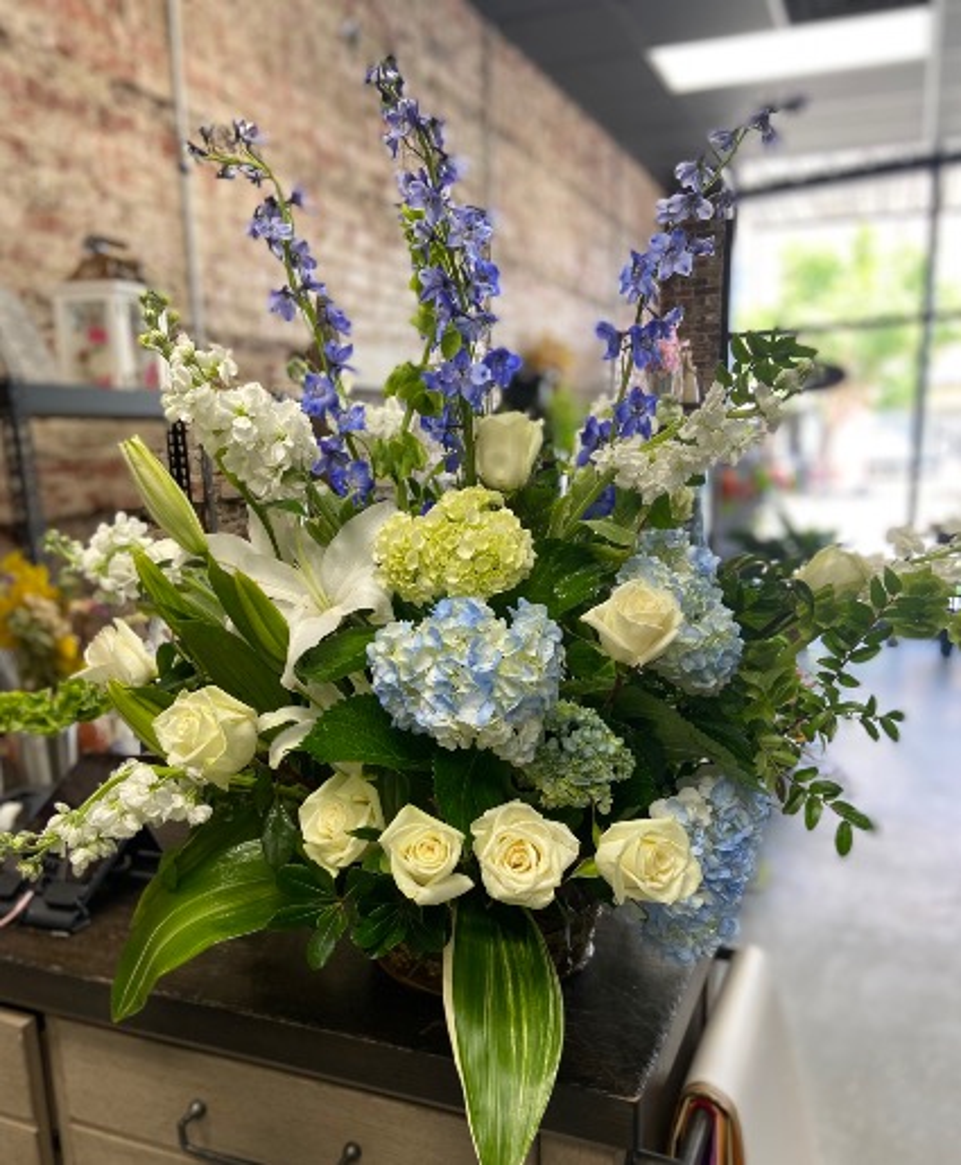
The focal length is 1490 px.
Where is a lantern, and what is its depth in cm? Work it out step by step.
Pixel: (105, 322)
Edges: (93, 236), (111, 387)
Apparent size = √((111 − 93)² + (387 − 236)²) = 152 px
Physical size ≈ 26.7 cm
Distance = focal length × physical size / apparent size = 1490 × 26.7 / 152 = 261.7 cm
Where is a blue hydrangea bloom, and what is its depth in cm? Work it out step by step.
Pixel: (471, 675)
Edges: (371, 666), (559, 684)
Apparent size = √((559 − 371)² + (684 − 666)²) = 189 px
Physical size ≈ 15.1 cm
Distance = focal length × physical size / apparent size = 1490 × 15.1 / 189 = 119.0 cm
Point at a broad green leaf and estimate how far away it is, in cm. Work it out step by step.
Pixel: (193, 915)
Edges: (111, 994), (261, 851)
Apparent size = √((261 − 111)² + (994 − 851)²) = 207 px
Physical size ≈ 18.5 cm
Distance = focal length × physical size / apparent size = 1490 × 18.5 / 207 = 133.2 cm
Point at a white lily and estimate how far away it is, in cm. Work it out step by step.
Pixel: (315, 580)
Edges: (224, 568), (374, 571)
Apparent size = √((374 − 224)² + (571 − 568)²) = 150 px
Physical size ≈ 13.3 cm
Distance = focal length × physical size / apparent size = 1490 × 13.3 / 150 = 132.1 cm
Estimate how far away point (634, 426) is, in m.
1.337
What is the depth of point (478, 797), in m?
1.247
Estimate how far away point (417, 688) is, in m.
1.194
